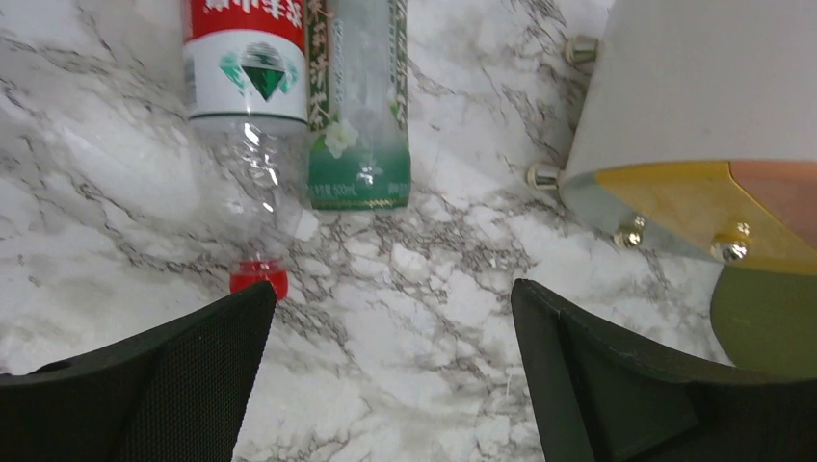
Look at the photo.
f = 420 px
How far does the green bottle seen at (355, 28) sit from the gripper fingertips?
6.2 inches.

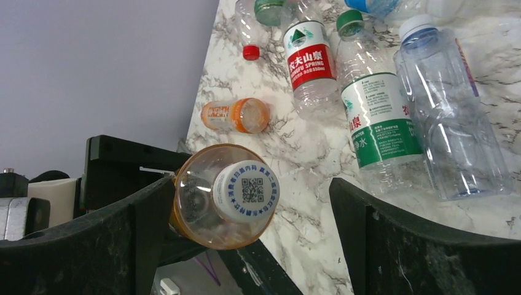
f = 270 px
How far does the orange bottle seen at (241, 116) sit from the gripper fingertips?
12.8 inches.

